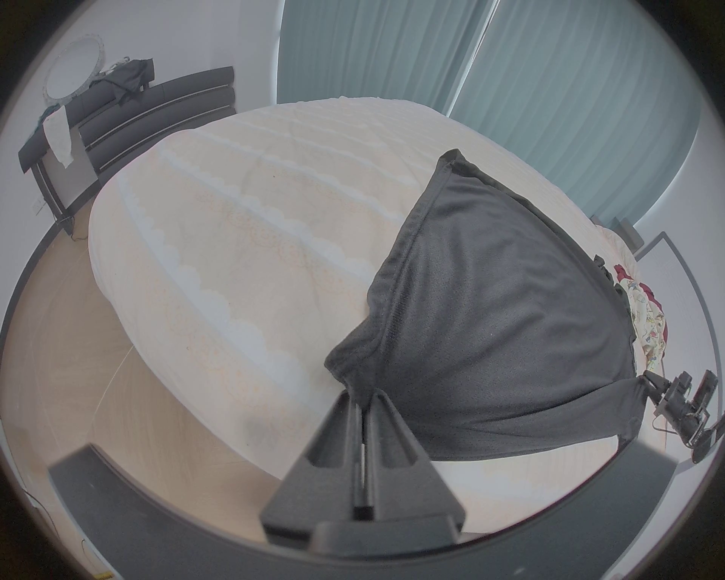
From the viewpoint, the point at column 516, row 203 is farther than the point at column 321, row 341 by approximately 15.5 centimeters.
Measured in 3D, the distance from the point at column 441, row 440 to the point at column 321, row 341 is 9.0 centimeters.
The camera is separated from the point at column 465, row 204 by 20.4 centimeters.
